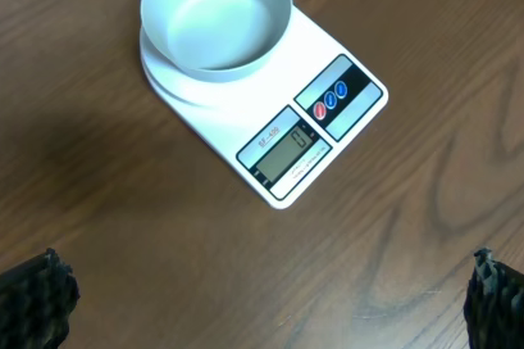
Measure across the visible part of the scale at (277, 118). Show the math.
Actual size ≈ 15.3 cm
Edge pixels: (199, 135), (310, 20)
Size in pixels = √((310 − 199)² + (135 − 20)²) = 160 px
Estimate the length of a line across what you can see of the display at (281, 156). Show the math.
Actual size ≈ 5.1 cm
Edge pixels: (264, 174), (305, 133)
Size in pixels = √((305 − 264)² + (174 − 133)²) = 58 px
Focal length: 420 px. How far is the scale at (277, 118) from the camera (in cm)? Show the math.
Depth = focal length × actual size ÷ size in pixels = 420 × 15.3 ÷ 160 = 40.2 cm
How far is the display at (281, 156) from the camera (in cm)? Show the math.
Depth = focal length × actual size ÷ size in pixels = 420 × 5.1 ÷ 58 = 36.9 cm
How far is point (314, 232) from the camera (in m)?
0.356
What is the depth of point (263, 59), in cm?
31.8
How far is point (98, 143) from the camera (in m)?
0.374
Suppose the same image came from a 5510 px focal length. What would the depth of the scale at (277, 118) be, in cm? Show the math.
Depth = focal length × actual size ÷ size in pixels = 5510 × 15.3 ÷ 160 = 526.9 cm
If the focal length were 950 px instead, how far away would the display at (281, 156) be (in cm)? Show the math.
Depth = focal length × actual size ÷ size in pixels = 950 × 5.1 ÷ 58 = 83.5 cm
